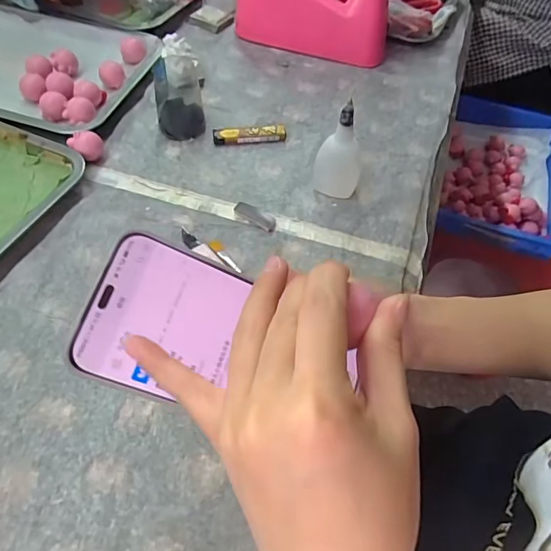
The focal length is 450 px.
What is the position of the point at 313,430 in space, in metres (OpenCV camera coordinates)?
(0.012, 0.047, 0.140)

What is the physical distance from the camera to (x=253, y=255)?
41.5cm

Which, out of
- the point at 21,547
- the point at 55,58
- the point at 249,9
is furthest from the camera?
the point at 249,9

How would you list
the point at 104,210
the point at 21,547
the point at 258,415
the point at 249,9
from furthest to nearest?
the point at 249,9
the point at 104,210
the point at 21,547
the point at 258,415

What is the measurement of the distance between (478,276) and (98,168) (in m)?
0.87

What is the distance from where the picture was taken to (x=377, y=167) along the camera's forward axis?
0.48 meters

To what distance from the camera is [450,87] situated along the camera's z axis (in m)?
0.57

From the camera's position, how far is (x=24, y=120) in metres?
0.48

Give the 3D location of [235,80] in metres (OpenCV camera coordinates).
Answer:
(-0.052, -0.253, 0.577)

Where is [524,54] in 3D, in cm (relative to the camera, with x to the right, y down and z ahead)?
(51.4, -45.8, 92.4)

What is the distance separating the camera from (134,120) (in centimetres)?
52.2

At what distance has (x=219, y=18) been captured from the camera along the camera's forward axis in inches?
25.50

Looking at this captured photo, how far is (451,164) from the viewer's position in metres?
0.92

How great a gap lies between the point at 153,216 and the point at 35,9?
41.9 centimetres

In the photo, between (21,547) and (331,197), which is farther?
(331,197)

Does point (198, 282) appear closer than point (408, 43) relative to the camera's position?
Yes

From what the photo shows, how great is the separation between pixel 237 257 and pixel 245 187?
0.300 feet

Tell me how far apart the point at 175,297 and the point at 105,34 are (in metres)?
0.52

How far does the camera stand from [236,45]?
2.050 ft

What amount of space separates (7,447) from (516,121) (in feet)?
3.50

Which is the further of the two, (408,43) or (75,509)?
(408,43)

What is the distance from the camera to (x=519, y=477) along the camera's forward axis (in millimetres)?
302

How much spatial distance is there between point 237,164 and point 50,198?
187 millimetres
